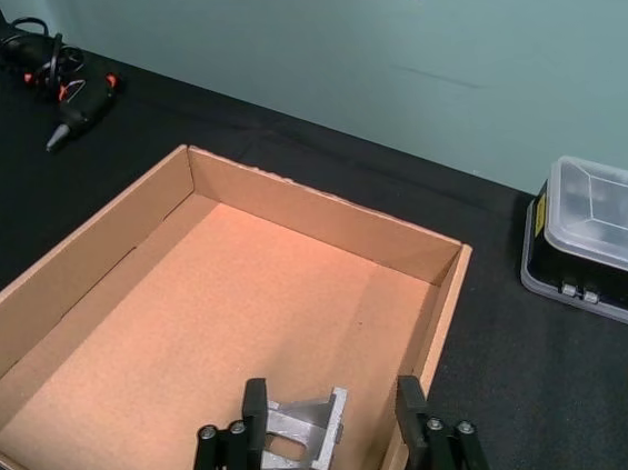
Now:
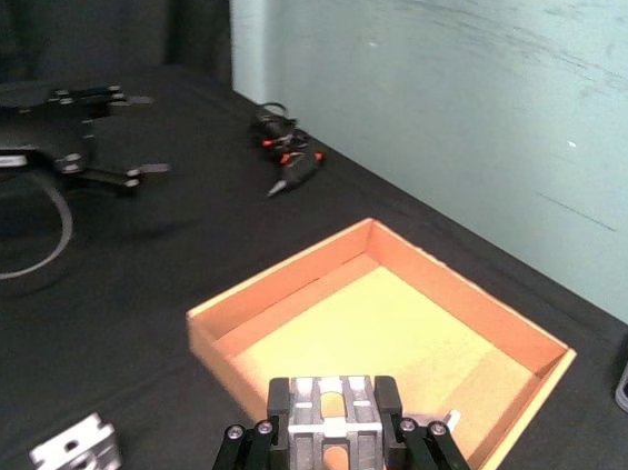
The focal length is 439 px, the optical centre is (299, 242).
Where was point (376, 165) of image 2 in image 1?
[214, 78]
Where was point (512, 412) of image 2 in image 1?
[417, 344]
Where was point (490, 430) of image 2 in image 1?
[396, 379]
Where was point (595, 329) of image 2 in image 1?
[482, 204]
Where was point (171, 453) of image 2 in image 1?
out of view
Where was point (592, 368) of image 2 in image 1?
[490, 252]
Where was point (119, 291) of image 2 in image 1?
out of view
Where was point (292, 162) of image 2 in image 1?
[71, 96]
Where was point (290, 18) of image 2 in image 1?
out of view
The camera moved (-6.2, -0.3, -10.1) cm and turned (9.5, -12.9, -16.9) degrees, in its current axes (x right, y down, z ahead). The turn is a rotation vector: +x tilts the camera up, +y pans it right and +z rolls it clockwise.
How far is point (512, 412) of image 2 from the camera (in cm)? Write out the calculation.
Same point in image 1: (417, 344)
Lens distortion: small
Without the rotation = (417, 344) rotated by (-9.5, 12.9, 16.9) degrees = (489, 488)
Shift in y = 488 - 412 = 76 px
Pixels from centre = 488 - 242 = 246 px
Depth = (focal length × move down - pixels from centre × move ahead) / shift = (439 × (-0.3) - 246 × (-10.1)) / 76 = (-131.7 - (-2484.6)) / 76 = 2352.9 / 76 = 31.0 cm
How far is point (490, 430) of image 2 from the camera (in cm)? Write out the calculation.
Same point in image 1: (396, 379)
Lens distortion: small
Without the rotation = (396, 379) rotated by (-9.5, 12.9, 16.9) degrees = (454, 519)
Shift in y = 519 - 430 = 89 px
Pixels from centre = 519 - 242 = 277 px
Depth = (focal length × move down - pixels from centre × move ahead) / shift = (439 × (-0.3) - 277 × (-10.1)) / 89 = (-131.7 - (-2797.7)) / 89 = 2666 / 89 = 30.0 cm
